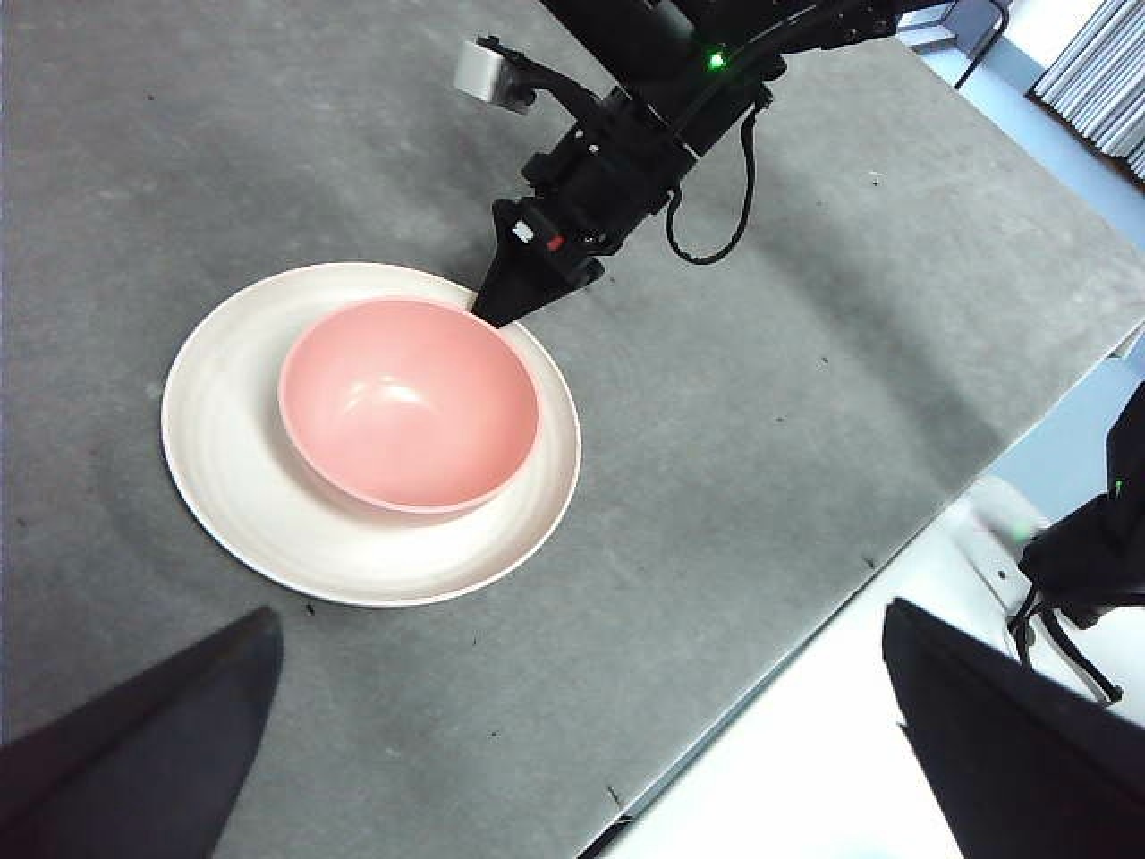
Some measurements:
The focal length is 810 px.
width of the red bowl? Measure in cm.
12.8 cm
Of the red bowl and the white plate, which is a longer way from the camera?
the red bowl
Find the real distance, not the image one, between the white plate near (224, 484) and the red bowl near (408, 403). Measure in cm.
10.2 cm
